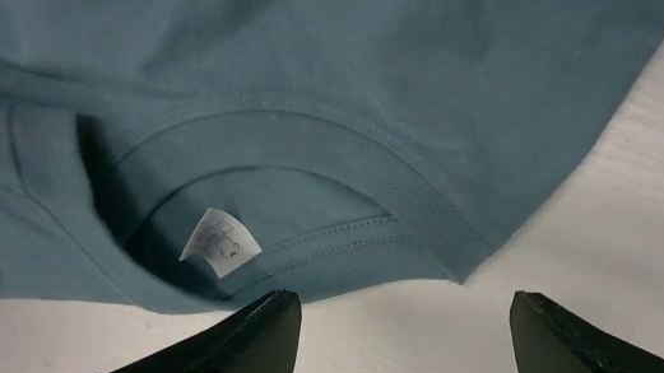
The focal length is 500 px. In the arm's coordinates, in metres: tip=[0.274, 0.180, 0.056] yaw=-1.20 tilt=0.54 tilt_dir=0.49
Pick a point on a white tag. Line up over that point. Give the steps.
White tag: at (222, 239)
Spot straight below the gripper: (415, 239)
Gap right in the image ≈ -0.081 m
Gap up in the image ≈ -0.002 m
Image right, in the arm's axes = (cos(yaw), sin(yaw)) = (cos(-1.20), sin(-1.20)) = (0.362, -0.932)
Image up, in the arm's axes = (-sin(yaw), cos(yaw)) = (0.932, 0.362)
Move = gap right * image right + gap up * image up = -0.081 * (0.362, -0.932) + (-0.002) * (0.932, 0.362) = (-0.031, 0.075) m
Target = tip + move = (0.274, 0.180) + (-0.031, 0.075) = (0.243, 0.255) m
Distance to move = sqrt((-0.031)^2 + 0.075^2) = 0.081 m
Lined up before the move (within 0.02 m)? 0.081 >= 0.02, so no
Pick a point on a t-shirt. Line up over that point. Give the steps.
T-shirt: at (247, 112)
Spot straight below the gripper: (415, 239)
Gap right in the image ≈ -0.064 m
Gap up in the image ≈ 0.051 m
Image right, in the arm's axes = (cos(yaw), sin(yaw)) = (cos(-1.20), sin(-1.20)) = (0.362, -0.932)
Image up, in the arm's axes = (-sin(yaw), cos(yaw)) = (0.932, 0.362)
Move = gap right * image right + gap up * image up = -0.064 * (0.362, -0.932) + 0.051 * (0.932, 0.362) = (0.024, 0.078) m
Target = tip + move = (0.274, 0.180) + (0.024, 0.078) = (0.298, 0.258) m
Distance to move = sqrt(0.024^2 + 0.078^2) = 0.082 m
Lined up before the move (within 0.02 m)? 0.082 >= 0.02, so no
